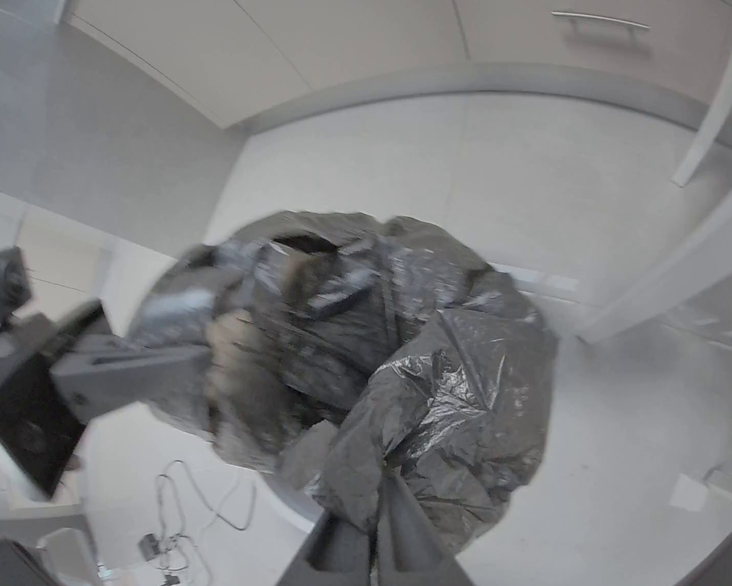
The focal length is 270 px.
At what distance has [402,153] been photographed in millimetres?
544

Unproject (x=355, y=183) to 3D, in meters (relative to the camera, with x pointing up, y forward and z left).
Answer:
(0.243, 0.577, 0.024)

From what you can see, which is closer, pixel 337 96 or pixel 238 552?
pixel 238 552

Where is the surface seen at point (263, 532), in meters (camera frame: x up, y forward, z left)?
(-0.525, 0.427, 0.236)

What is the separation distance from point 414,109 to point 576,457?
0.751 m

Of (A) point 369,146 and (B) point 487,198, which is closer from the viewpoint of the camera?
(B) point 487,198

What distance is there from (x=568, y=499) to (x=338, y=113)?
3.262 feet

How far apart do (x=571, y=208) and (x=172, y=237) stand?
1.005 metres

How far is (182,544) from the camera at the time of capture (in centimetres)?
51.9

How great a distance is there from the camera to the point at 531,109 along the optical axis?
1.442ft

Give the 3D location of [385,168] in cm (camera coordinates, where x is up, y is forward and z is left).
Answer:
(26.7, 55.3, -4.0)

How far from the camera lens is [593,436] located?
0.876 feet

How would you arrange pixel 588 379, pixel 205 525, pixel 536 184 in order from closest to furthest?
pixel 588 379, pixel 536 184, pixel 205 525

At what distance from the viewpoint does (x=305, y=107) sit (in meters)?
0.719

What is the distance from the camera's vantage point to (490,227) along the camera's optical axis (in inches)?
16.45

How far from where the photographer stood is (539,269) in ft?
1.202

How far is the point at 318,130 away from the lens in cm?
70.4

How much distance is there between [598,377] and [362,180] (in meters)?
0.565

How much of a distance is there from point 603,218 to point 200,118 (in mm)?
1085

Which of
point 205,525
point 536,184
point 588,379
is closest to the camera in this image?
point 588,379

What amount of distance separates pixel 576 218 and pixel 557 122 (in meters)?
0.224

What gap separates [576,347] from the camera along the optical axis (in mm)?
313

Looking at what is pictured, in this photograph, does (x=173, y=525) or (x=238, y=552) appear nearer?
(x=238, y=552)
